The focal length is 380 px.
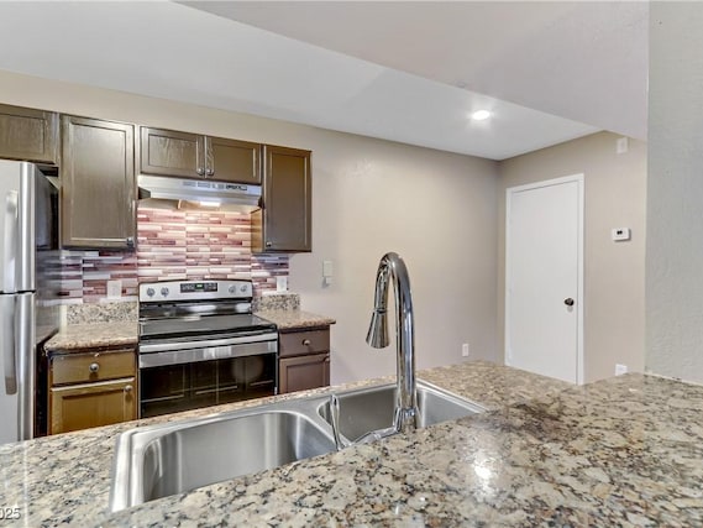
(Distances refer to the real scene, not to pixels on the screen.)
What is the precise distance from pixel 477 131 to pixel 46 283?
127 inches

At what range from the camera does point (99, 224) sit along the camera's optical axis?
2.19m

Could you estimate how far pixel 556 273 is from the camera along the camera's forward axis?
354cm

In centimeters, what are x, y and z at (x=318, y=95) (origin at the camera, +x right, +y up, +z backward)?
(-23, 113, -255)

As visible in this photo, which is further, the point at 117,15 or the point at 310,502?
the point at 117,15

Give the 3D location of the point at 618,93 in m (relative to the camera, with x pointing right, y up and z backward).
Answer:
(1.40, 0.89, -2.00)

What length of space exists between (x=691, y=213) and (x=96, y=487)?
1115 millimetres

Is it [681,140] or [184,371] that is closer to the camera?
[681,140]

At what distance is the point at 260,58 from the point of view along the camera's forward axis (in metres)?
2.08

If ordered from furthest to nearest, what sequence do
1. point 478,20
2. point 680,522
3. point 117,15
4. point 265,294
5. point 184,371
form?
point 265,294, point 184,371, point 117,15, point 478,20, point 680,522

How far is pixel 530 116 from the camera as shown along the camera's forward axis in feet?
9.54

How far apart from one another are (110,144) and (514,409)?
2507 millimetres

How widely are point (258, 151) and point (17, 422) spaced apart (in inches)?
77.6

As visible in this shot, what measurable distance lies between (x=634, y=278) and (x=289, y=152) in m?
2.81

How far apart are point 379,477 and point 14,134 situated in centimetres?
260

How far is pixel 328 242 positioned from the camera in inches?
127

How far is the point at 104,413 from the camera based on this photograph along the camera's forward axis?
193 cm

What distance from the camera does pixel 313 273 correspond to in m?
3.15

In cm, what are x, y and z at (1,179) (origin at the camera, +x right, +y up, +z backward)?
(-159, 38, -169)

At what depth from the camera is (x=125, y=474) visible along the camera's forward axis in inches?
27.6

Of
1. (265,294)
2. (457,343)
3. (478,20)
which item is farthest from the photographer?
(457,343)

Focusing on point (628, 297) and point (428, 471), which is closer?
point (428, 471)

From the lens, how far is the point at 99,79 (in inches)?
90.0
